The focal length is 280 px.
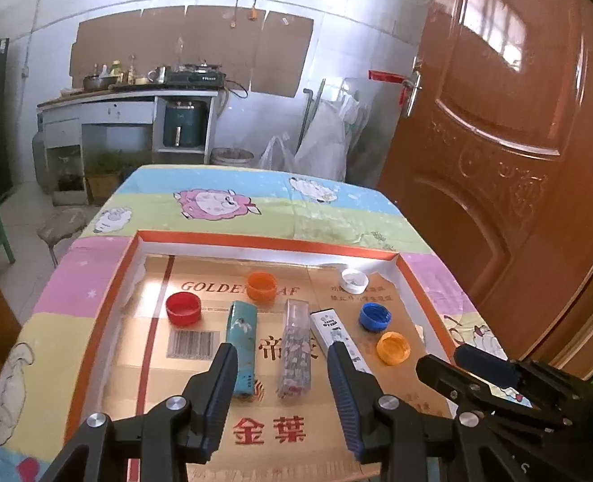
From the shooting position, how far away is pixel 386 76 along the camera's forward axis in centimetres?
134.1

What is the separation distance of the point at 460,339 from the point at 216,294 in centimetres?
27.6

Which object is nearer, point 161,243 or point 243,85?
point 161,243

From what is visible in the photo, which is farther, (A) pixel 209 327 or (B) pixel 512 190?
(B) pixel 512 190

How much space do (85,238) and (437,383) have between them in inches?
14.87

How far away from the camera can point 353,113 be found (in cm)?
130.0

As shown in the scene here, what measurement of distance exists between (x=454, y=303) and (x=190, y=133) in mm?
1595

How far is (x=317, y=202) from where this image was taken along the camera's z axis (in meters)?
0.474

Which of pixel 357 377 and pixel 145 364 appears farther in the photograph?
pixel 145 364

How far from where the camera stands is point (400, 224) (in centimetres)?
49.7

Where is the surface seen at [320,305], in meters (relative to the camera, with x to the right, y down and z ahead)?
(0.023, 0.062, 0.259)

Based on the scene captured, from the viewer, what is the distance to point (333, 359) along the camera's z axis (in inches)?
4.09

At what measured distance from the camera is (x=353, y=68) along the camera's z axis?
1.770m

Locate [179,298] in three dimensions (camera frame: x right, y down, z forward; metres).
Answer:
(-0.098, 0.046, 0.212)

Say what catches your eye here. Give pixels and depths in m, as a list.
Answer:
- red plastic cap (183, 308): 0.210 m
- white plastic cap (355, 280): 0.289 m
- bright cartoon sheep cloth (215, 203): 0.398 m
- orange plastic cap (261, 285): 0.258 m

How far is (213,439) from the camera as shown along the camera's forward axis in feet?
0.211

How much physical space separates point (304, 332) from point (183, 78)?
59.60 inches

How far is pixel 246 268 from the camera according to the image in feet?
0.927
